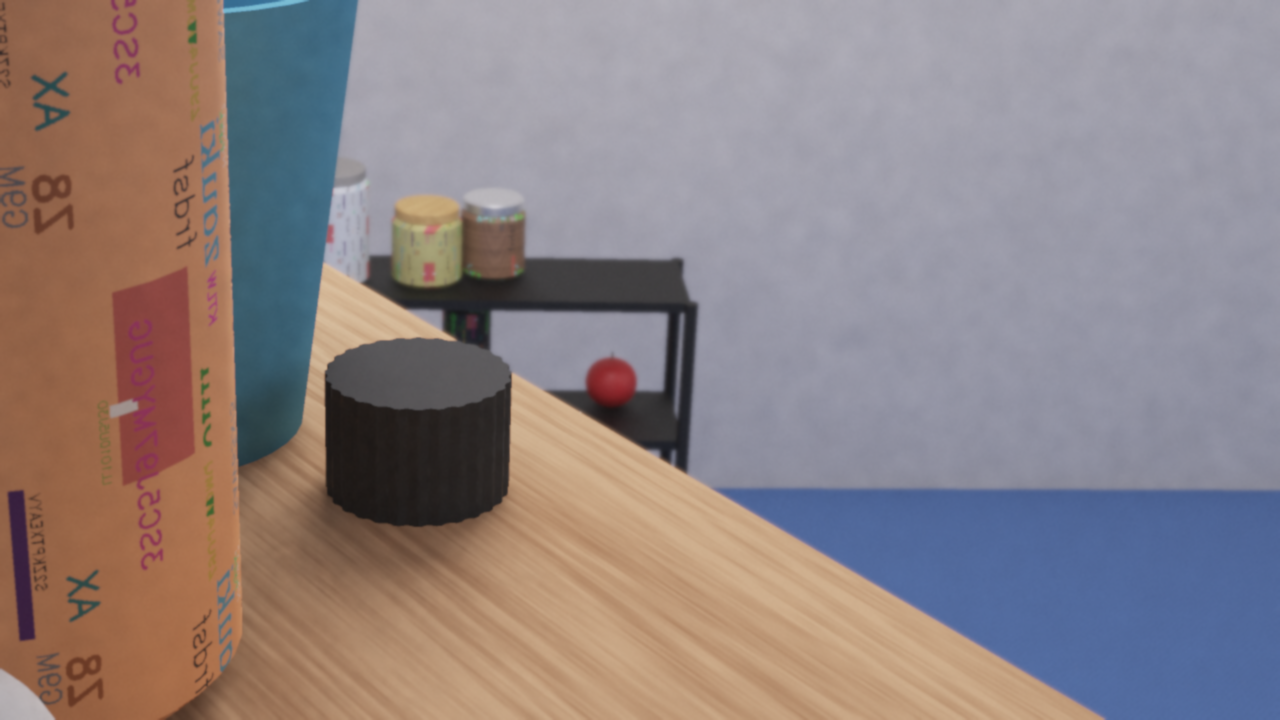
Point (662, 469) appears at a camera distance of forty-two centimetres.
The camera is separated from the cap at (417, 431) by thirty-eight centimetres.
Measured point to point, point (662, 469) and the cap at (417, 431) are six centimetres apart.
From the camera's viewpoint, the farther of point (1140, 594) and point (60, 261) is point (1140, 594).
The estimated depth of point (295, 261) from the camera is forty centimetres.
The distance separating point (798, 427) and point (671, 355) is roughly one hundred five centimetres.
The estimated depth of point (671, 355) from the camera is two hundred fifty-eight centimetres.
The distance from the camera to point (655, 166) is three hundred thirty-eight centimetres.
